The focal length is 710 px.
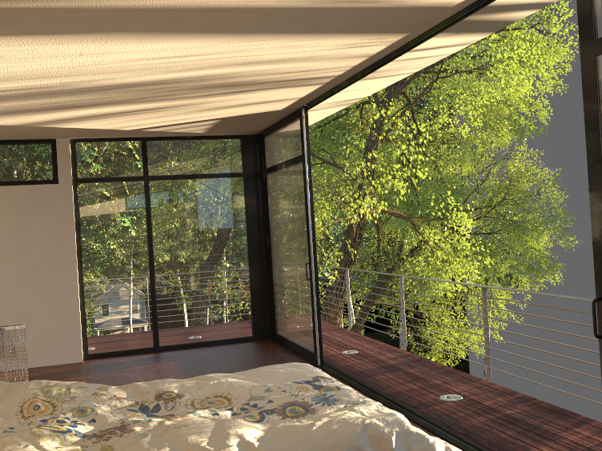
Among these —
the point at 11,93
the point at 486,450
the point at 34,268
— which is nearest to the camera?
the point at 11,93

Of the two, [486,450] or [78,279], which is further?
[78,279]

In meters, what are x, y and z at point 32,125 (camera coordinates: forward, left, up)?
(4.65, 1.75, 0.65)

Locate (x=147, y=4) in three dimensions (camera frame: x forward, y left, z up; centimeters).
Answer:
(258, 56, 80)

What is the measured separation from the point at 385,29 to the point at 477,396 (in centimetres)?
285

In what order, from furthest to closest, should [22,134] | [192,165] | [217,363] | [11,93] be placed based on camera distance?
[192,165]
[217,363]
[22,134]
[11,93]

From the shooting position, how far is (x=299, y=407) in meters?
3.07

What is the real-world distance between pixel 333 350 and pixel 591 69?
5.14m

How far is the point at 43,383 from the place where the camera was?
3.35m

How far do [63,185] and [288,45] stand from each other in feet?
15.8

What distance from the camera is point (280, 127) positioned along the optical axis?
7.56 m

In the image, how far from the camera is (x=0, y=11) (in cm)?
234

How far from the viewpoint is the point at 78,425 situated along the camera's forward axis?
9.52 ft

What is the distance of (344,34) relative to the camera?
12.5ft

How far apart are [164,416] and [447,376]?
340cm

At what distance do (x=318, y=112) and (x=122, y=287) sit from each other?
9.79 ft

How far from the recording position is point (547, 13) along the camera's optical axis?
13436 mm

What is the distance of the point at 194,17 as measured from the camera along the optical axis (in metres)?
2.87

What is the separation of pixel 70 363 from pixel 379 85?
178 inches

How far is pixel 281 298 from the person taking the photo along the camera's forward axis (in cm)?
799

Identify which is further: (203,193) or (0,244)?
(203,193)

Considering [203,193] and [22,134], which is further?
[203,193]

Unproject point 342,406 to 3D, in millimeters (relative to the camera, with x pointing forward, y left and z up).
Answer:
(3040, -176, -777)
